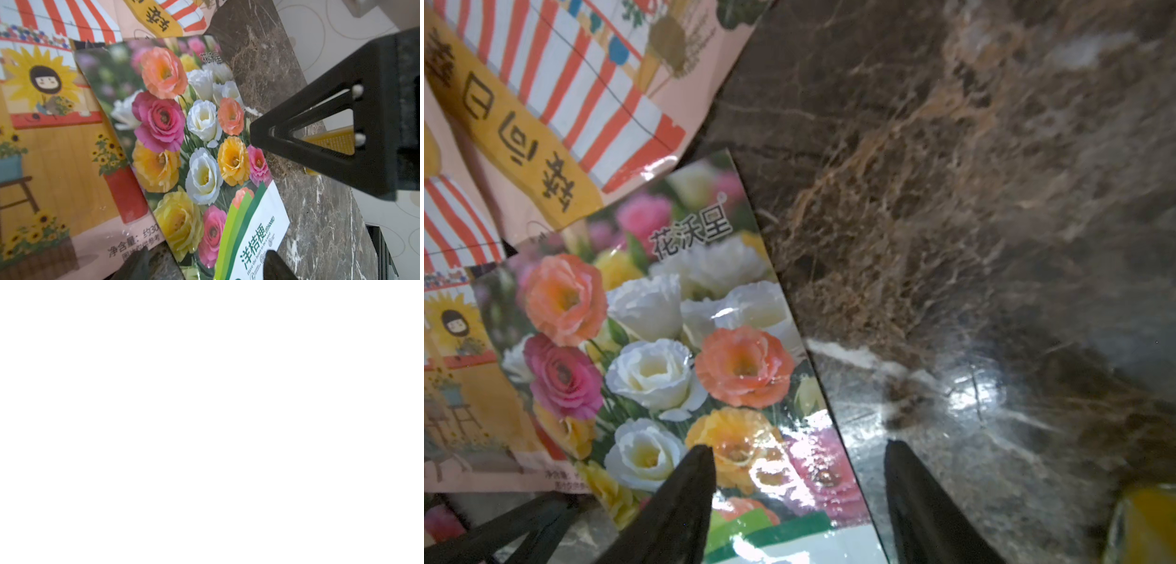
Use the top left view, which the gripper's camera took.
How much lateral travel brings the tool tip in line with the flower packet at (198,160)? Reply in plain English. 0.003 metres to the left.
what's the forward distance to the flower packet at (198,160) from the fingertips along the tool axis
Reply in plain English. Approximately 0.050 metres.
